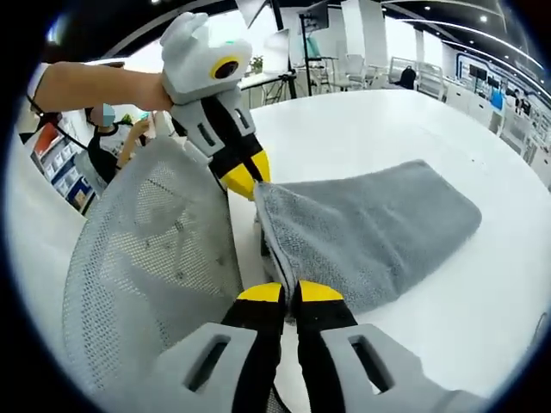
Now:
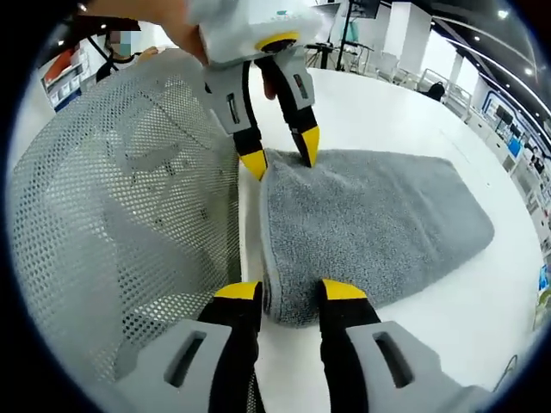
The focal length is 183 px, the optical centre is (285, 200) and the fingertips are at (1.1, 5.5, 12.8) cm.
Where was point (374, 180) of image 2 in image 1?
[343, 207]
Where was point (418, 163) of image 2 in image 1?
[386, 177]
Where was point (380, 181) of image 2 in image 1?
[349, 208]
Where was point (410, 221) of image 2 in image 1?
[379, 241]
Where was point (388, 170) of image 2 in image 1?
[355, 196]
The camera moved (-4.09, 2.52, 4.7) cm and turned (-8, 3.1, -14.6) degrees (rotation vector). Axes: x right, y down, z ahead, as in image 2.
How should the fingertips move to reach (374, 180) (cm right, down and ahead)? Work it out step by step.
Match in image 1: (343, 207)
Lens distortion: too large to triangulate
Depth ≈ 18.4 cm
Right of the camera ≈ 9.9 cm
Down from the camera ≈ -2.3 cm
From the fingertips = (right, down, depth) - fingertips = (9.9, -2.3, 18.4) - (1.1, 5.5, 12.8) = (8.8, -7.8, 5.6) cm
Is that point where the fingertips would close? no
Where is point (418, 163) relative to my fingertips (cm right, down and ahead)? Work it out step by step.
Match in image 1: (386, 177)
Lens distortion: too large to triangulate
Depth ≈ 21.0 cm
Right of the camera ≈ 19.4 cm
Down from the camera ≈ -5.5 cm
From the fingertips = (right, down, depth) - fingertips = (19.4, -5.5, 21.0) - (1.1, 5.5, 12.8) = (18.3, -11.0, 8.2) cm
Is that point where the fingertips would close? no
